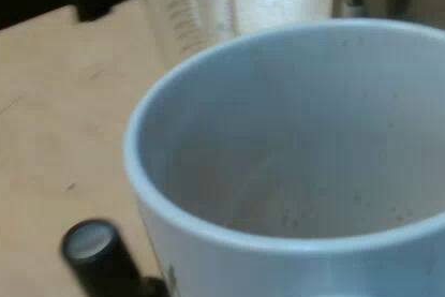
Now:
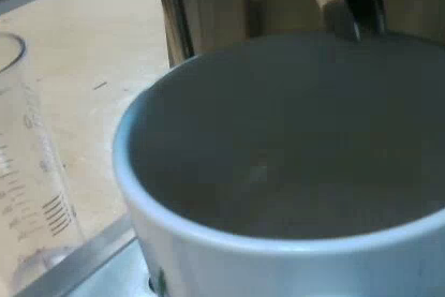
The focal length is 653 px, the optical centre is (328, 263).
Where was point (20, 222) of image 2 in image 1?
hidden
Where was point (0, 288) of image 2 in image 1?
hidden
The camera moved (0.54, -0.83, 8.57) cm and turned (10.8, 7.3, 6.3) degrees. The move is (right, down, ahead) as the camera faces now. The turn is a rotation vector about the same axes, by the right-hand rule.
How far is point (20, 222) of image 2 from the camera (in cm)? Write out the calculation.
In image 1: hidden, so can't triangulate
Estimated depth ≈ 28.3 cm
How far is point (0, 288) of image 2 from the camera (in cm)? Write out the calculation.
In image 1: hidden, so can't triangulate
Estimated depth ≈ 32.4 cm
